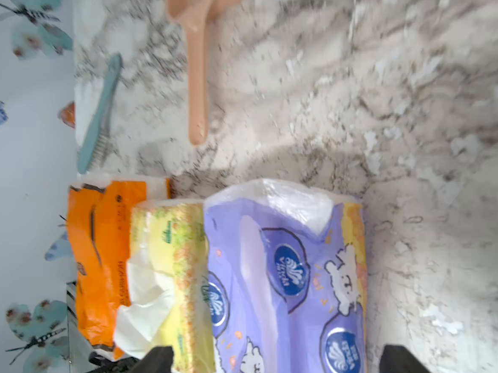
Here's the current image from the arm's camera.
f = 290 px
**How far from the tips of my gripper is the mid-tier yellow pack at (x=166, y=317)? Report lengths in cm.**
~13.6 centimeters

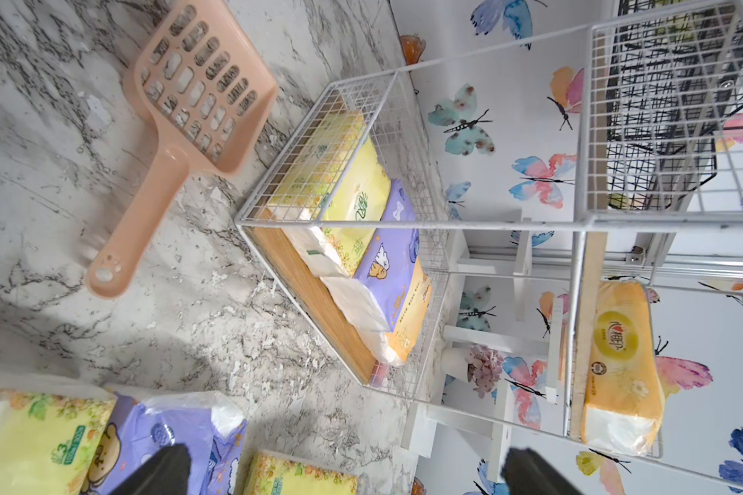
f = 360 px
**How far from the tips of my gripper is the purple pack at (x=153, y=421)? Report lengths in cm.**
~15.0 centimeters

